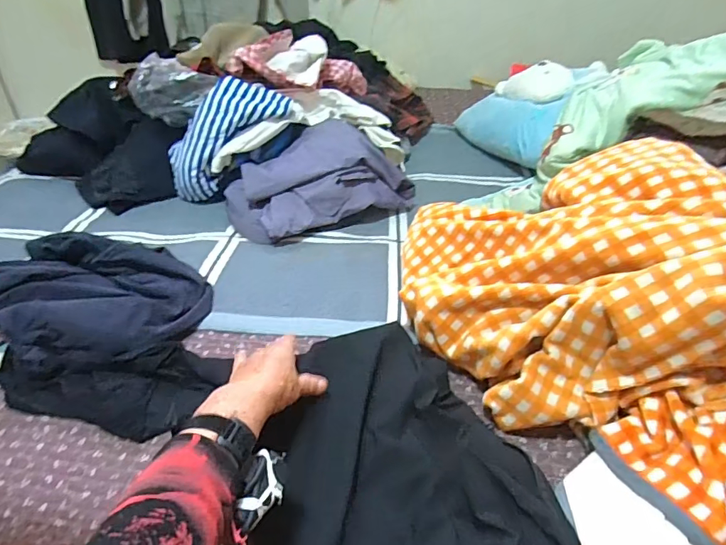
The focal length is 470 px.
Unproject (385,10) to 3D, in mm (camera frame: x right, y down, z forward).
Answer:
(70, -854, 1526)

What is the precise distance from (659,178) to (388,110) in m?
0.661

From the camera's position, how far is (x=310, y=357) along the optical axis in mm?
595

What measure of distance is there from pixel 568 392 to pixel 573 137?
512mm

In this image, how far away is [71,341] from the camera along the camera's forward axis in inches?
22.90

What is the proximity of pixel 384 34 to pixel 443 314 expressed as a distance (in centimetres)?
127.6

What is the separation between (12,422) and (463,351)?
57.3 cm

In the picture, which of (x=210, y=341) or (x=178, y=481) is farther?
(x=210, y=341)

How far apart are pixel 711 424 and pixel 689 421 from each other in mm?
20

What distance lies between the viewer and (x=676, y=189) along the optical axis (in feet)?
1.956

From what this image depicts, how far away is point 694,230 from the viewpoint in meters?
0.513

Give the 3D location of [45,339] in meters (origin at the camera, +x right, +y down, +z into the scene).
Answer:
(-0.412, 0.087, 0.576)

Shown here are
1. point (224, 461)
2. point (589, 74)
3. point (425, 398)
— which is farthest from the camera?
point (589, 74)

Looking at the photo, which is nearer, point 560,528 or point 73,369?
point 560,528

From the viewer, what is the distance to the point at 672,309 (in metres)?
0.468

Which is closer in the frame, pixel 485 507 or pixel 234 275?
pixel 485 507

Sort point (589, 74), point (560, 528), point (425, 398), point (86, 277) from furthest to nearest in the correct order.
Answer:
1. point (589, 74)
2. point (86, 277)
3. point (425, 398)
4. point (560, 528)

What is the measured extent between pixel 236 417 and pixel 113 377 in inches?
10.69

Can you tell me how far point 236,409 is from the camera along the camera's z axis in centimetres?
41.4

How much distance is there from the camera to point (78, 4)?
1.936m

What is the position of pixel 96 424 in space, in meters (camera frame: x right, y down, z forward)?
(-0.332, 0.189, 0.556)

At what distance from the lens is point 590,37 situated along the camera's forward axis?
179.2 cm

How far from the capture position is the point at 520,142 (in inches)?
42.88
